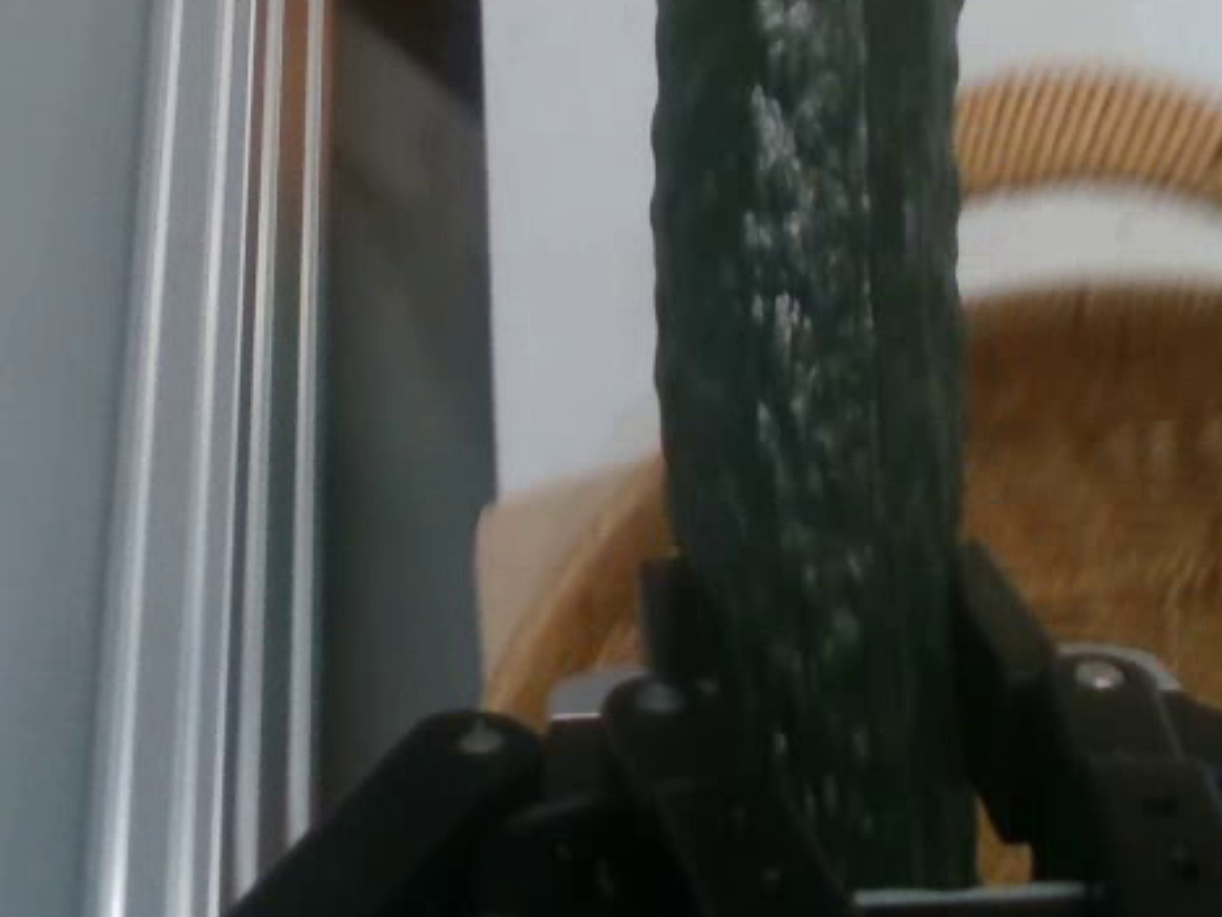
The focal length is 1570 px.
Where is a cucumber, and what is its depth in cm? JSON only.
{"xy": [805, 202], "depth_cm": 15.3}
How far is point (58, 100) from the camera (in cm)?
59.8
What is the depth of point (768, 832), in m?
0.109
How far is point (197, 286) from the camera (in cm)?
60.7
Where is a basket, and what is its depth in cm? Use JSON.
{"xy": [1165, 442], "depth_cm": 32.3}
